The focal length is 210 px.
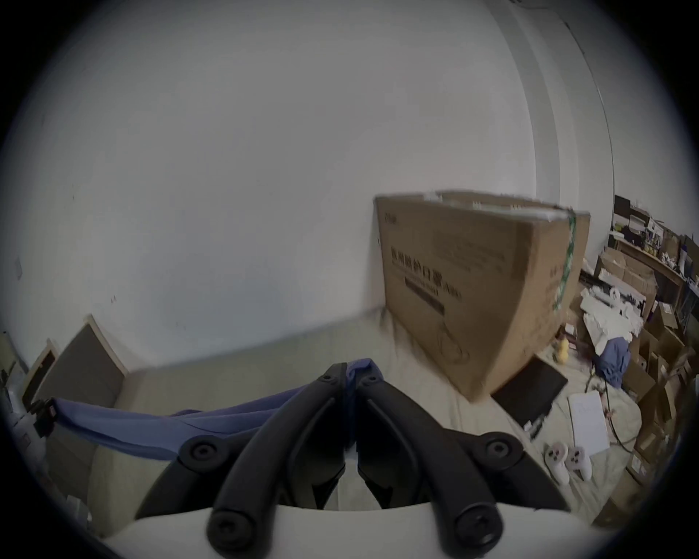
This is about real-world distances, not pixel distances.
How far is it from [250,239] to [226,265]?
13.4 cm

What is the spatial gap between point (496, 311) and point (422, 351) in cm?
37.6

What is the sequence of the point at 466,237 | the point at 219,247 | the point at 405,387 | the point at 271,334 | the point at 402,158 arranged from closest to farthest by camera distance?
the point at 466,237, the point at 405,387, the point at 219,247, the point at 402,158, the point at 271,334

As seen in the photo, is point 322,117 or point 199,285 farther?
point 199,285

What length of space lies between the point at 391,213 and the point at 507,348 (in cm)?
53.3

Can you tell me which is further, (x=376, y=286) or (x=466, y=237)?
(x=376, y=286)

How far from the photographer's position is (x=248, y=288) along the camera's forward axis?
73.4cm

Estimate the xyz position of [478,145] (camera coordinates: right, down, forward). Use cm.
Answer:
(64.7, -66.9, 75.8)

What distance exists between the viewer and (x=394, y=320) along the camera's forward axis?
846 mm

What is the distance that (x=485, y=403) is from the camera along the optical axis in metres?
0.424

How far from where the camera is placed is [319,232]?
73.8 cm

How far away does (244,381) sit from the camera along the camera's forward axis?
61.7 cm

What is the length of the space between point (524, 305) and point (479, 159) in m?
0.881

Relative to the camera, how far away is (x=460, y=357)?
47.8 centimetres

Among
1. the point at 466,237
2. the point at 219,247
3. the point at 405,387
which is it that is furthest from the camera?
the point at 219,247

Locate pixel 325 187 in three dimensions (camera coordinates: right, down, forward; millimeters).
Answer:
(-82, -324, 680)

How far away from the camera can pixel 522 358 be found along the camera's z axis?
414 mm

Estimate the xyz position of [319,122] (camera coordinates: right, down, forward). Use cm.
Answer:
(-10.2, -53.8, 57.3)

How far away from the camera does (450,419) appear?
413 millimetres

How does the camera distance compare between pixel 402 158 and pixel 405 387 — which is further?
pixel 402 158

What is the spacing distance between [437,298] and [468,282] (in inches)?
5.64

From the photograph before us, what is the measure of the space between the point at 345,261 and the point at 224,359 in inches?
25.72

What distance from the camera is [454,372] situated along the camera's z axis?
0.510 m
